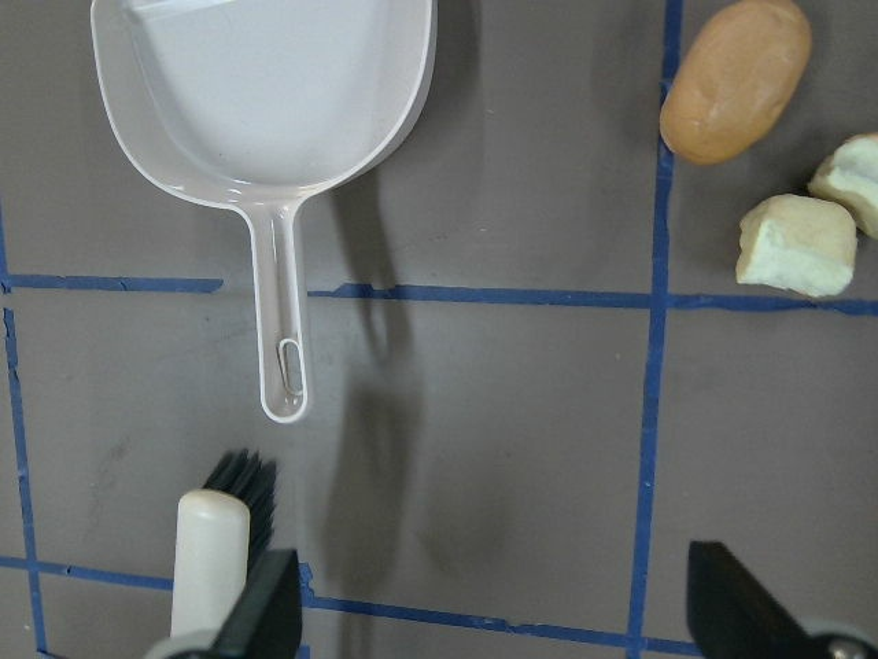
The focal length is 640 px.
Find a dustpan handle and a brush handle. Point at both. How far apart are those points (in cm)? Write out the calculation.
Dustpan handle: pixel (279, 278), depth ≈ 37.5 cm
Brush handle: pixel (211, 518), depth ≈ 34.3 cm
Gap in the image plane ≈ 13.5 cm
Depth gap = 37.5 - 34.3 = 3.2 cm
Total distance = sqrt(gap in the image plane^2 + depth gap^2) = sqrt(13.5^2 + 3.2^2) = 13.9 cm
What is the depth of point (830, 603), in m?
0.42
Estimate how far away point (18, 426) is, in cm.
51.2
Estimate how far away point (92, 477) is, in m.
0.51
